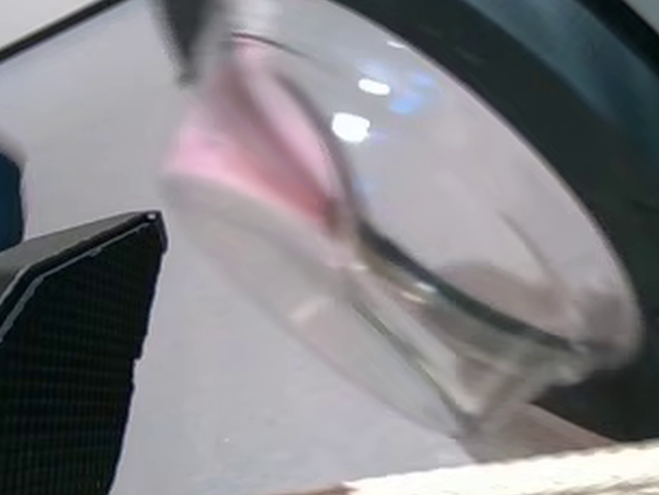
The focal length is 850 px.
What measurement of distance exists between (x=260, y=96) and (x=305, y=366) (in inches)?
26.31

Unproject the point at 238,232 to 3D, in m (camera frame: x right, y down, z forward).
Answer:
(-0.051, -0.010, 0.502)

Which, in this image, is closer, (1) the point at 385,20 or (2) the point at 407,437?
(1) the point at 385,20

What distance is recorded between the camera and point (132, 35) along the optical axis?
182.7 centimetres

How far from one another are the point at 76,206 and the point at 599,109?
4.423ft

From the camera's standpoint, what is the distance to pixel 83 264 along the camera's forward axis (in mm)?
89

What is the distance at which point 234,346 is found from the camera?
113.8 cm

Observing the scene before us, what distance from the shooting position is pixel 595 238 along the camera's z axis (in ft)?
1.184

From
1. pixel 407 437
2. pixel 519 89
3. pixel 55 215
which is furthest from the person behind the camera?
pixel 55 215

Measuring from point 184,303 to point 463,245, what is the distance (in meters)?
0.888

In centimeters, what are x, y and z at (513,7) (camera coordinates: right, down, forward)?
(6.6, -8.7, 29.5)

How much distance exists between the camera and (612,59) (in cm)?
29.0

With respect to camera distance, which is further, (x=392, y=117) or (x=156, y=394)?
(x=156, y=394)

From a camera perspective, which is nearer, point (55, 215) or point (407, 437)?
point (407, 437)

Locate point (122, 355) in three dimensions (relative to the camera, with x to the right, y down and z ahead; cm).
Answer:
(-2.2, 1.1, 9.7)

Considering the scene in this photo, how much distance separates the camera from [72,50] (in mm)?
1910

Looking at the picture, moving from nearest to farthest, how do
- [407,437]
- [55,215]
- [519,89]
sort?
[519,89]
[407,437]
[55,215]

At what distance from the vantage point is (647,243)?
338 millimetres

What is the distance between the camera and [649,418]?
47.7cm

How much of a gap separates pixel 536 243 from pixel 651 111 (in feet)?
0.318

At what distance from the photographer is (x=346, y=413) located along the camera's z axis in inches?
38.74

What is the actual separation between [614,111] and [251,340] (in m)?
0.879

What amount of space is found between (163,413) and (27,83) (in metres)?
1.070
